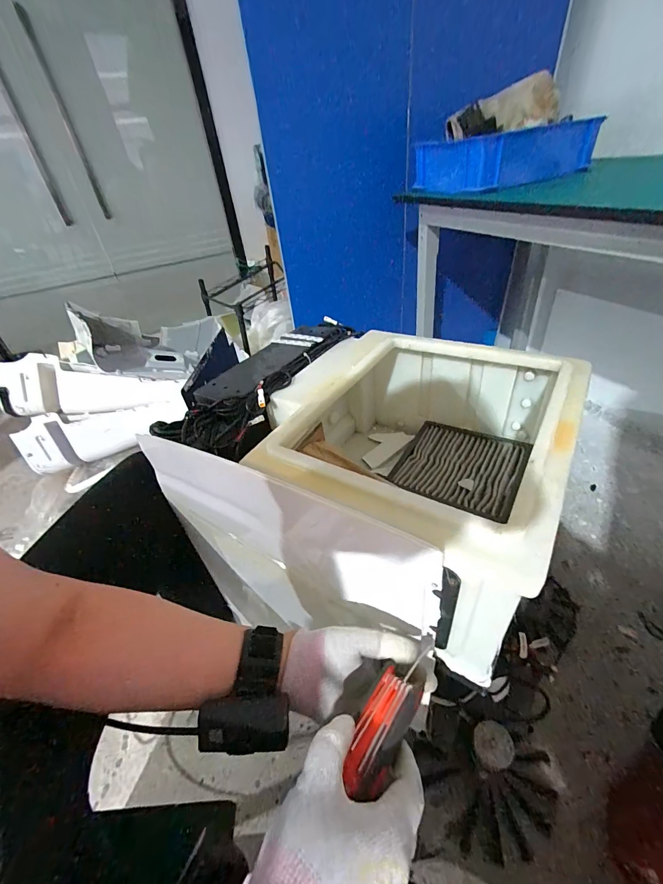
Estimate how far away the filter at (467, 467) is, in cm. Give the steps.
Opposite edges: (405, 446), (520, 486)
Physical span ≈ 20.1 cm
Span in the image = sqrt((520 - 405)^2 + (486 - 446)^2) = 122 px
Focal length ≈ 360 px
Depth = focal length * physical span / span in the image = 360 * 20.1 / 122 = 59.3 cm
